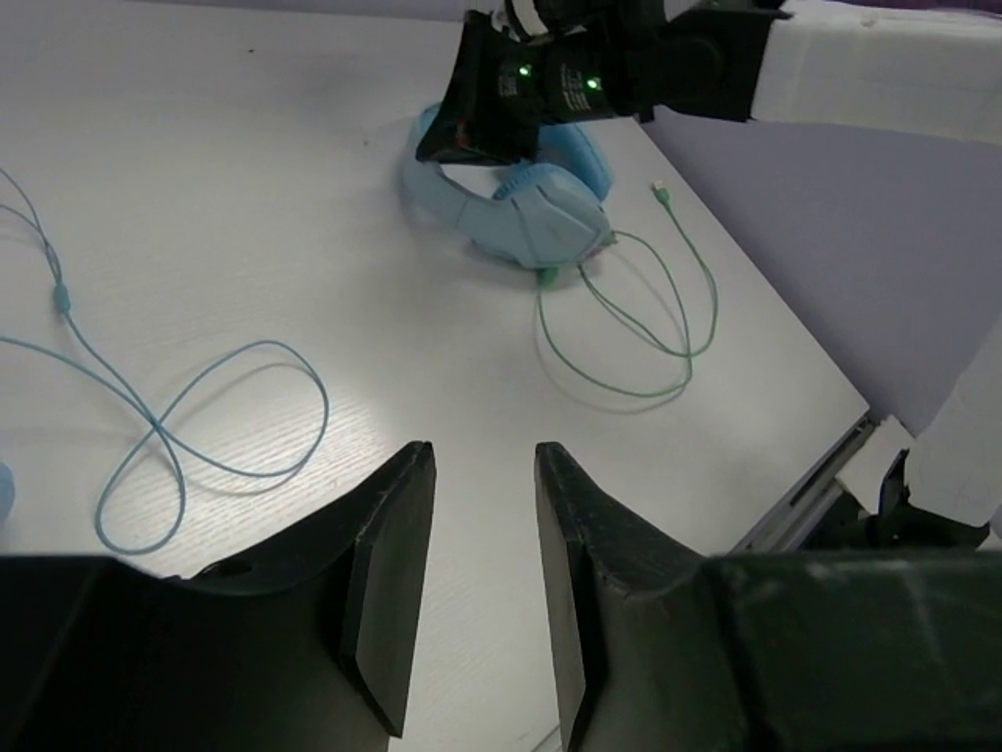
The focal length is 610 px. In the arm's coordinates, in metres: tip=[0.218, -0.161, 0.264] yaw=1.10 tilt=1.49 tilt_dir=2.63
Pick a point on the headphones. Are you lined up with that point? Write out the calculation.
Headphones: pixel (544, 220)
Going straight down, the gripper lands at: (295, 649)
Error right in the image ≈ 0.137 m
Error up in the image ≈ 0.351 m
Image right, in the arm's axes = (cos(yaw), sin(yaw)) = (cos(1.10), sin(1.10)) = (0.454, 0.891)
Image up, in the arm's axes = (-sin(yaw), cos(yaw)) = (-0.891, 0.454)
Move = error right × image right + error up × image up = 0.137 × (0.454, 0.891) + 0.351 × (-0.891, 0.454) = (-0.251, 0.281) m
New position = tip + move = (0.218, -0.161) + (-0.251, 0.281) = (-0.033, 0.120) m
Distance to move = √((-0.251)² + 0.281²) = 0.377 m
Lined up (within 0.02 m)? 0.377 ≥ 0.02, so no
